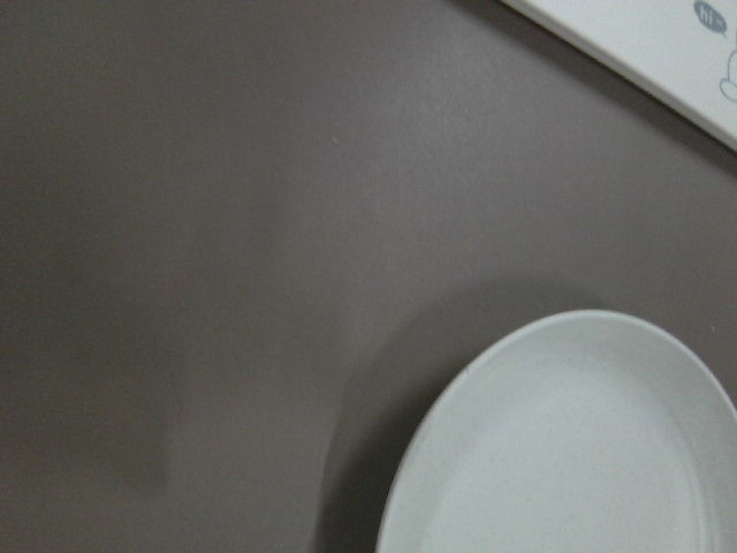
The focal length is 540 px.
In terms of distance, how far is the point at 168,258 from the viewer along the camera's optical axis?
188 mm

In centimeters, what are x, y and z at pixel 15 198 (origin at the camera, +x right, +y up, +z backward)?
(-11.5, 2.6, -17.3)

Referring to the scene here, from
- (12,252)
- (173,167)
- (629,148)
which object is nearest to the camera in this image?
(12,252)

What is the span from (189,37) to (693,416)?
274mm

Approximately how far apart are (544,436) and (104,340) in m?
0.178

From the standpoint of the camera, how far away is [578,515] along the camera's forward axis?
0.767 ft

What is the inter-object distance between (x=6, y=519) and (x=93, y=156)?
11.8 centimetres

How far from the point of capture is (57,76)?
0.599 feet

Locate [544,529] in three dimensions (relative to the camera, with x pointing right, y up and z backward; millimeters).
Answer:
(74, -106, -226)

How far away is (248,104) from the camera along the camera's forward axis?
206 mm

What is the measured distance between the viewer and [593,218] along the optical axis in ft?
0.864

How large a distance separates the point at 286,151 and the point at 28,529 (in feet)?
0.502

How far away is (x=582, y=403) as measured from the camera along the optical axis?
0.240 meters

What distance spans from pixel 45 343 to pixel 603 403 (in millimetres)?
226

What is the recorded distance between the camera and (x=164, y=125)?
19.4 centimetres

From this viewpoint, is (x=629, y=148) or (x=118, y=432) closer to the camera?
(x=118, y=432)

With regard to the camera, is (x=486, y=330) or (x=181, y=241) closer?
(x=181, y=241)

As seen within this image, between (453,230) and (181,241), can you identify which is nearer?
(181,241)

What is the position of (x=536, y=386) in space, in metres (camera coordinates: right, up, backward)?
(0.071, -0.045, -0.227)

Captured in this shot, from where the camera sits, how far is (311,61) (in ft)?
0.717

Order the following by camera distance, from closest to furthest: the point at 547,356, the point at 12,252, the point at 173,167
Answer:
the point at 12,252, the point at 173,167, the point at 547,356

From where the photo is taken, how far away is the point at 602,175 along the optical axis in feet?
0.884

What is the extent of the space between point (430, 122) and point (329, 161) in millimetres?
52
